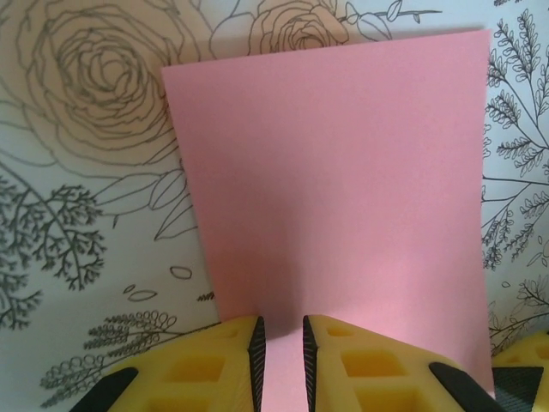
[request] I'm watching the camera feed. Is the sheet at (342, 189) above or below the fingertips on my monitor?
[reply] above
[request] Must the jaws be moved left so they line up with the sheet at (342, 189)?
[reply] no
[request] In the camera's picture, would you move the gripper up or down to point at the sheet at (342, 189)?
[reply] up
